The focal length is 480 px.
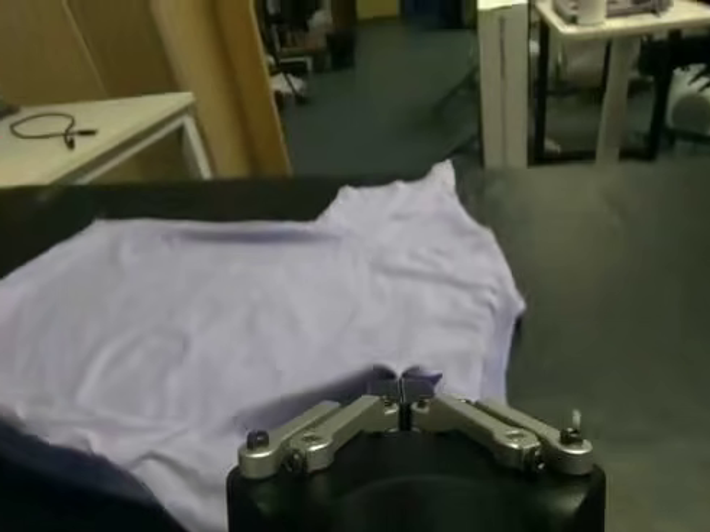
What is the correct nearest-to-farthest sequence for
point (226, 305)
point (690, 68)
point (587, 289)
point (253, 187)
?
point (587, 289) < point (226, 305) < point (253, 187) < point (690, 68)

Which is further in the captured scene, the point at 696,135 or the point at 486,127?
the point at 696,135

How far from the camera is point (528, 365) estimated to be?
0.334m

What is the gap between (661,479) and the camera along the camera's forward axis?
0.251m

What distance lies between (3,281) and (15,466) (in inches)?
10.44

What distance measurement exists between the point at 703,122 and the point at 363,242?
2.514 metres

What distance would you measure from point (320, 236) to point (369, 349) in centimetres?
18.5

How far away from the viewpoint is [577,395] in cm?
30.6

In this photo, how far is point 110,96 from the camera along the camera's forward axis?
2.171 metres

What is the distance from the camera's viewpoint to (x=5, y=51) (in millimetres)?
2089

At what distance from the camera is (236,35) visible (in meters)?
2.217

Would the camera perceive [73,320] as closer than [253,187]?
Yes

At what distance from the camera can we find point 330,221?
21.06 inches

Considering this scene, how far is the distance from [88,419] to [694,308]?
0.448 metres

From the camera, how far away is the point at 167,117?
1.226 metres

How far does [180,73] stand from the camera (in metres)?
2.013

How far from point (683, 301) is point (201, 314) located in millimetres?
407

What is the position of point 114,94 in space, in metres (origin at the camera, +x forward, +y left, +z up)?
(2.160, 1.062, 0.758)

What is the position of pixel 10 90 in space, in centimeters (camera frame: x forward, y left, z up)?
(218.3, 152.8, 77.9)

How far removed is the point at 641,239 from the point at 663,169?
0.154 m

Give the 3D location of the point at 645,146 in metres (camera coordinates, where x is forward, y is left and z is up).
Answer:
(2.208, -1.388, 0.569)

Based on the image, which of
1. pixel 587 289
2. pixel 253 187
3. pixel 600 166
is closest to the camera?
pixel 587 289
